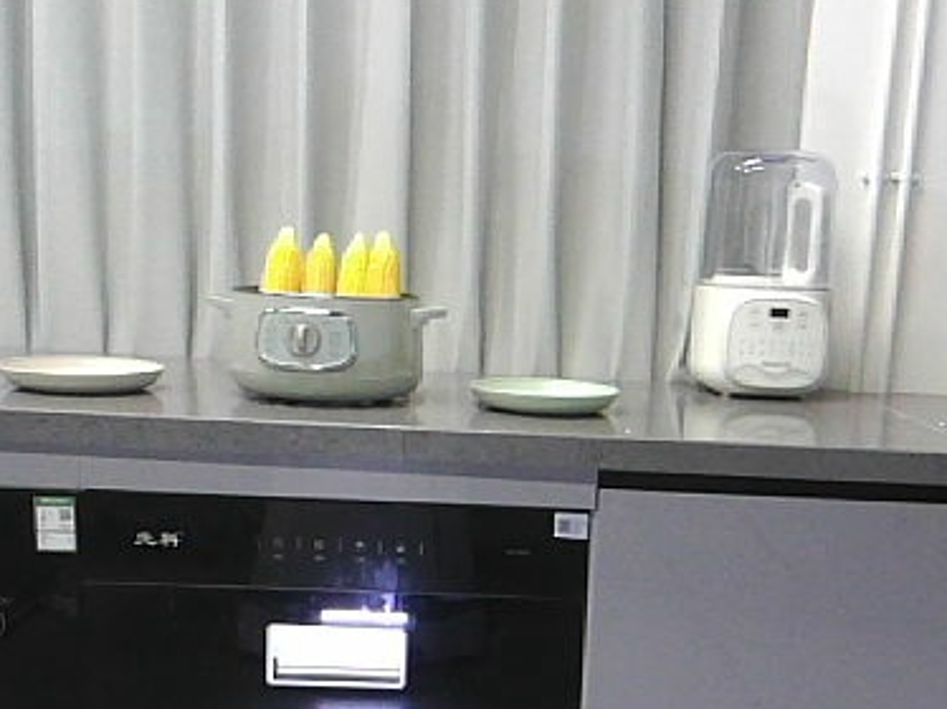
To look directly at the white blender @ column 760, row 320, should a person sharing the camera's viewpoint turn left or right?
right
Stitching this image onto the left end of a panorama, would the white blender @ column 760, row 320 sit nearer the stitch line than the far edge?
yes
